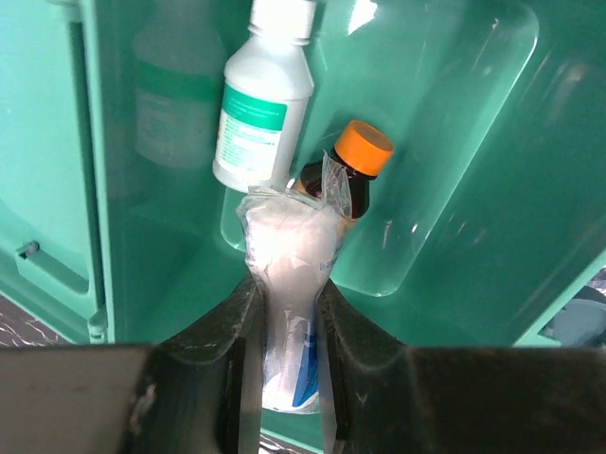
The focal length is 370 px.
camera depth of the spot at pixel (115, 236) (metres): 0.151
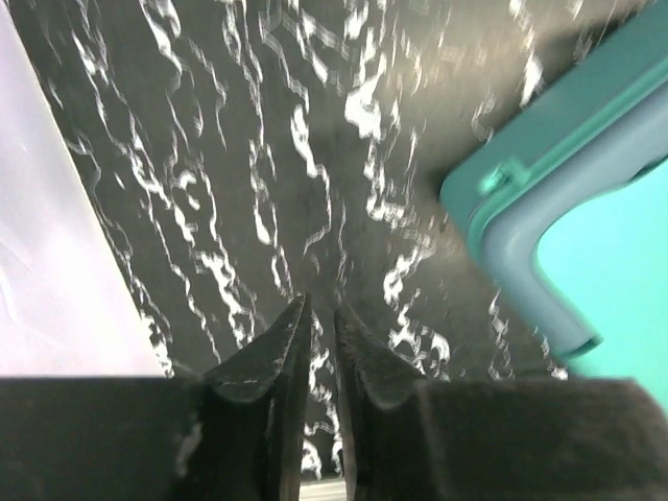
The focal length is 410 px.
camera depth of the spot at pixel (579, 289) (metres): 0.190
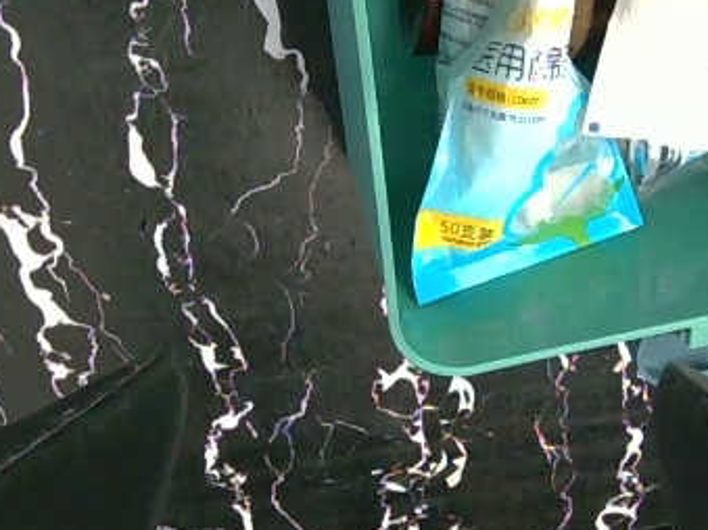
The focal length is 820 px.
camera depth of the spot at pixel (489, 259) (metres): 0.274
